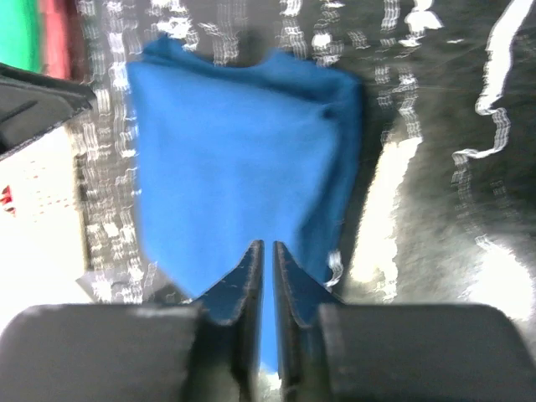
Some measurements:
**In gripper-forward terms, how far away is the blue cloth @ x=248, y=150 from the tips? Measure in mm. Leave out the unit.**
88

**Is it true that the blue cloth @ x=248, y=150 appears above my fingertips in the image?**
Yes

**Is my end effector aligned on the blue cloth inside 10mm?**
No

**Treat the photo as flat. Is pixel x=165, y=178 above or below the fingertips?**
Above

